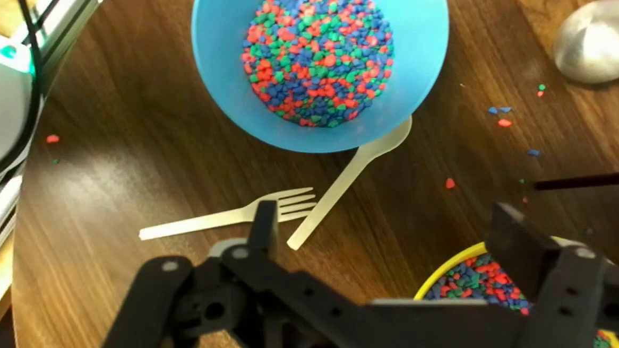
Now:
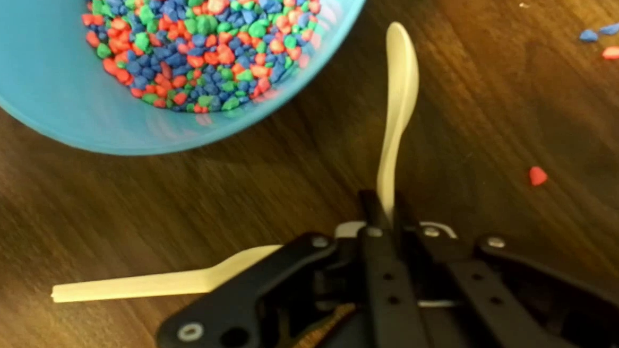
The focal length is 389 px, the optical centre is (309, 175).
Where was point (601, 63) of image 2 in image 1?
[497, 127]
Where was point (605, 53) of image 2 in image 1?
[500, 122]
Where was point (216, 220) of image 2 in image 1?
[259, 174]
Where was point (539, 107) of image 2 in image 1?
[459, 145]
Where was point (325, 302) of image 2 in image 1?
on the gripper
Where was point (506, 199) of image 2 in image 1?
[430, 193]
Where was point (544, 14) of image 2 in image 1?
[472, 93]
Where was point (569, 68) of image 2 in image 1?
[479, 126]
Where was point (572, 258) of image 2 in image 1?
[459, 232]
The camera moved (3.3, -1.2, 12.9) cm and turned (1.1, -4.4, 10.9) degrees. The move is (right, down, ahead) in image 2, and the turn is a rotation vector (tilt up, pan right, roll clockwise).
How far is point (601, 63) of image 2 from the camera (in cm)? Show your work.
Match in image 1: (497, 127)
Lens distortion: small
Without the rotation = (497, 127) rotated by (-1.1, 4.4, -10.9) degrees = (522, 94)
Shift in x = 522 − 601 = -79 px
Pixels from centre = 522 − 309 = 213 px
Depth = (focal length × move right − pixels from centre × move ahead) ÷ shift = (389 × 3.3 − 213 × 12.9) ÷ (-79) = (1283.7 − 2747.7) ÷ (-79) = -1464 ÷ (-79) = 18.5 cm
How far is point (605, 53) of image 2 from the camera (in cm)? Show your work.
Match in image 1: (500, 122)
Lens distortion: small
Without the rotation = (500, 122) rotated by (-1.1, 4.4, -10.9) degrees = (524, 88)
Shift in x = 524 − 605 = -81 px
Pixels from centre = 524 − 309 = 215 px
Depth = (focal length × move right − pixels from centre × move ahead) ÷ shift = (389 × 3.3 − 215 × 12.9) ÷ (-81) = (1283.7 − 2773.5) ÷ (-81) = -1489.8 ÷ (-81) = 18.4 cm
